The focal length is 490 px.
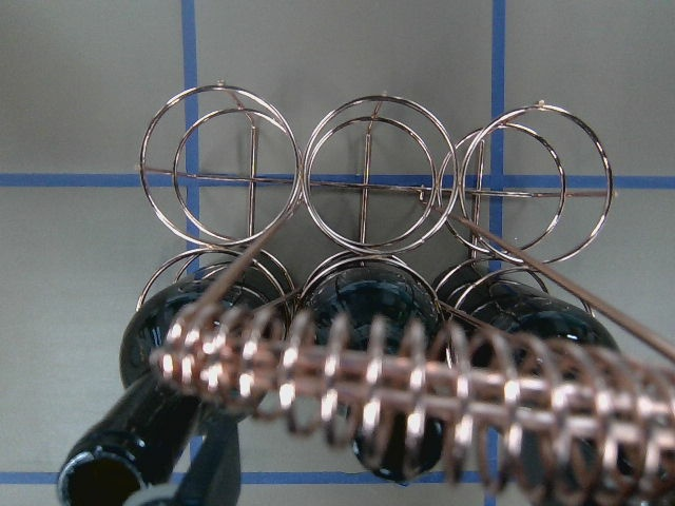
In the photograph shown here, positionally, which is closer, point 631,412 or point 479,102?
point 631,412

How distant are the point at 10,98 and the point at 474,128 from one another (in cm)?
36.3

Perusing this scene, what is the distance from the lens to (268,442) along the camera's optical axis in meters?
0.400

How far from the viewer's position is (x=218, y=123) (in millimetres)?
382

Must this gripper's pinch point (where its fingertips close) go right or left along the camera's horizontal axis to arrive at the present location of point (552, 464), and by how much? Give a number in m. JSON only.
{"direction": "right", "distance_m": 0.042}

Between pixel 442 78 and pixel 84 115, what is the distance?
28.0cm

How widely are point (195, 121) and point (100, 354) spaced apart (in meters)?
0.201

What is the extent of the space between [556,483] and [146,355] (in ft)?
0.589

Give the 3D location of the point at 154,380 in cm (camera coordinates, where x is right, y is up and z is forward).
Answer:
(-6.4, -4.4, 17.0)

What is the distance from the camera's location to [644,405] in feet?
0.386

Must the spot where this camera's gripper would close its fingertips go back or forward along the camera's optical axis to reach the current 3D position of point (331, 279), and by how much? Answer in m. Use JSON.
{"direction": "forward", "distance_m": 0.085}

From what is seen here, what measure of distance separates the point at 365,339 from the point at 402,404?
0.082 meters

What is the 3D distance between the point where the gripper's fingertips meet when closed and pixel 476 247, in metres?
0.240

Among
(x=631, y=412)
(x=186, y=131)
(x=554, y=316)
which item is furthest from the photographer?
(x=186, y=131)

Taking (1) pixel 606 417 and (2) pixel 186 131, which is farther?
(2) pixel 186 131

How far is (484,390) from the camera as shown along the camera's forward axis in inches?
4.85

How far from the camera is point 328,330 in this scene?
8.65 inches

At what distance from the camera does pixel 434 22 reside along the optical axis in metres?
0.380

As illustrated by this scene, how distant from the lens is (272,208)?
1.270ft

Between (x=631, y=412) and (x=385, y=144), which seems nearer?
(x=631, y=412)

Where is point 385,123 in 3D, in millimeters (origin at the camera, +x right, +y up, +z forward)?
(36, 101, 384)

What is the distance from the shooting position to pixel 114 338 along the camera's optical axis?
39.3 cm

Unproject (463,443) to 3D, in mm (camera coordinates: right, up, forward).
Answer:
(32, -49, 126)

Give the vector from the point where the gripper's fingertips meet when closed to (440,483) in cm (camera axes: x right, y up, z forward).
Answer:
(7.2, -13.3, 24.6)

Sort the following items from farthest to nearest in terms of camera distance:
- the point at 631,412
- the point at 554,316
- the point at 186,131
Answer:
the point at 186,131
the point at 554,316
the point at 631,412

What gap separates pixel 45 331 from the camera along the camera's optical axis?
0.392 m

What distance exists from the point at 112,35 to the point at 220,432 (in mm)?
353
